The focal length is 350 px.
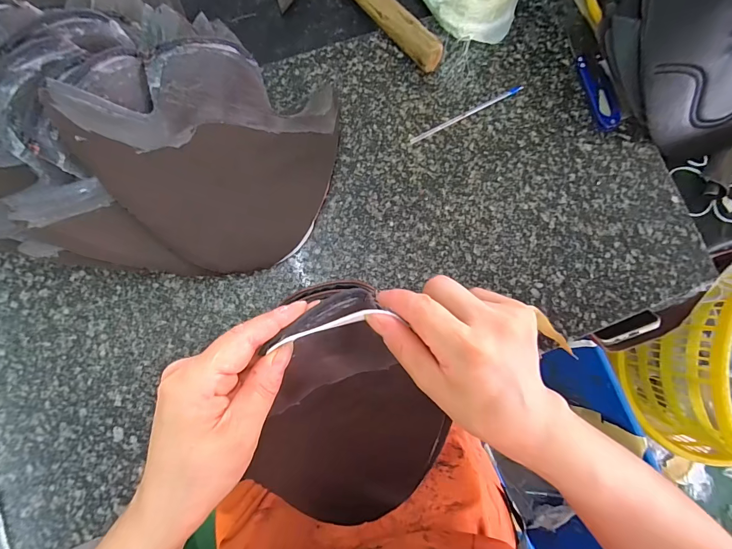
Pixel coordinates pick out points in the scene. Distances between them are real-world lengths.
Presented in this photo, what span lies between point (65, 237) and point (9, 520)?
227mm

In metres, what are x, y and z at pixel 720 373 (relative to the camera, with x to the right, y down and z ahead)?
(0.626, 0.175, 0.626)

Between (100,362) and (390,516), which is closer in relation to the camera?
(100,362)

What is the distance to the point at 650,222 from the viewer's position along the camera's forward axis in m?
0.339

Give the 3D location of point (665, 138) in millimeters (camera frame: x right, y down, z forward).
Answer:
(292, -133, 345)

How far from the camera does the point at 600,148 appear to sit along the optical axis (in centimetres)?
34.7

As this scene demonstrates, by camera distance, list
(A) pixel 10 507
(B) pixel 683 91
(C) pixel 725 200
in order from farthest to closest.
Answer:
(C) pixel 725 200
(B) pixel 683 91
(A) pixel 10 507

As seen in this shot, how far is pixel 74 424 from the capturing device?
0.953ft

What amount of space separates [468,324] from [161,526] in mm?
198

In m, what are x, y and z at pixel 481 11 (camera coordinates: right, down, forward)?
(0.106, -0.243, 0.327)

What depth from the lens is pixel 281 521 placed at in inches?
14.67

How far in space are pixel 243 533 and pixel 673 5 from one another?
612 mm

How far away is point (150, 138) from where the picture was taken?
0.276 metres

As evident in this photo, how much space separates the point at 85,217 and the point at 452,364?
28.2 centimetres

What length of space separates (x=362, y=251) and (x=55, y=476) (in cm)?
30.9

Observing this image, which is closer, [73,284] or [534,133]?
[73,284]

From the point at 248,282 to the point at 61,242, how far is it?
0.135 meters

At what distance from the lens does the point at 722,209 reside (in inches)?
14.14

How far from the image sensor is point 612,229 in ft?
1.099

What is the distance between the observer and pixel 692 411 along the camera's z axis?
0.718 meters

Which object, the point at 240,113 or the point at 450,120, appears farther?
the point at 450,120

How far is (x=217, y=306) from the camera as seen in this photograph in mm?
309

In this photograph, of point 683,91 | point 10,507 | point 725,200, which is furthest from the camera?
point 725,200
